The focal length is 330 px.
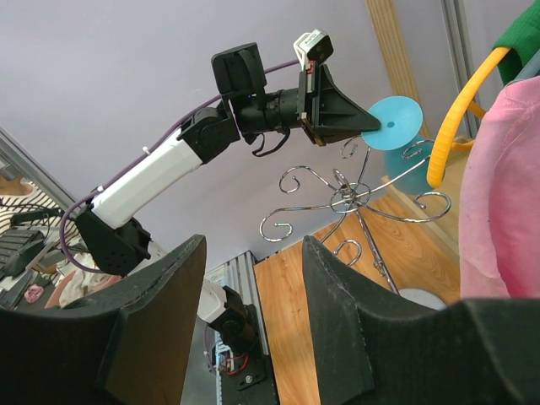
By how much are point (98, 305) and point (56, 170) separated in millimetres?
867

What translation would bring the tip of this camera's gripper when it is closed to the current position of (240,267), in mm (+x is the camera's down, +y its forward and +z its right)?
(176, 812, -72)

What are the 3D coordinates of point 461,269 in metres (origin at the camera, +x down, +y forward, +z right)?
(0.067, 0.313, 0.187)

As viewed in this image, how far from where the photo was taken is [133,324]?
0.230 ft

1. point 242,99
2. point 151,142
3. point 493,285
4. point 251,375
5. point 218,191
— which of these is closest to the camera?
point 493,285

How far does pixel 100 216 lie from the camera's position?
49.4 centimetres

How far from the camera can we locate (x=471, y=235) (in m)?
0.258

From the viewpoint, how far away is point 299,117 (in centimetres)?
43.0

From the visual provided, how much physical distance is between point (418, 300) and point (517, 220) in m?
0.374

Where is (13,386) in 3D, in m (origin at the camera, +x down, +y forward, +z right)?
(0.024, 0.042, -0.033)

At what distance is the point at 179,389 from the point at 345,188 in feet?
1.149

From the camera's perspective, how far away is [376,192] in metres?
0.919

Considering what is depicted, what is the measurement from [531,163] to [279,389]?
1.879ft

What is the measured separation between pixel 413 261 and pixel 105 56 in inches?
30.93

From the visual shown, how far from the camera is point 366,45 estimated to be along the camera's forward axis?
76.1 cm

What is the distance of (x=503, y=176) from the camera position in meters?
0.250

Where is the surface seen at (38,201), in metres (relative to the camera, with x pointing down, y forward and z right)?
(0.002, 0.863, -0.609)

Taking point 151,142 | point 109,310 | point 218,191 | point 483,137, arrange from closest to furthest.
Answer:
point 109,310
point 483,137
point 151,142
point 218,191

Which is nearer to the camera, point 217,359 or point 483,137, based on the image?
point 483,137

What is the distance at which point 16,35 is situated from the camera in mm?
651

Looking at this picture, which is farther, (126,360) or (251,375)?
(251,375)

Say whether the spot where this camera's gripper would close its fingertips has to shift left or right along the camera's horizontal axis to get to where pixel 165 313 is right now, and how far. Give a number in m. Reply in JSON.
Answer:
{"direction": "left", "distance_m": 0.022}

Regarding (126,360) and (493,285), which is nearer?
(126,360)

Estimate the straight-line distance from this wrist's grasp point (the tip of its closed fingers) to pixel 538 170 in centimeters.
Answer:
24.1

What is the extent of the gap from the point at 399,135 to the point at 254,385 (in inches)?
21.48

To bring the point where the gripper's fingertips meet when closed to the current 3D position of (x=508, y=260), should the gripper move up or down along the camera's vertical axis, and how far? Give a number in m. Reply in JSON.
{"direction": "down", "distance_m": 0.036}

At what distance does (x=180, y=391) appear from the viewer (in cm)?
10.9
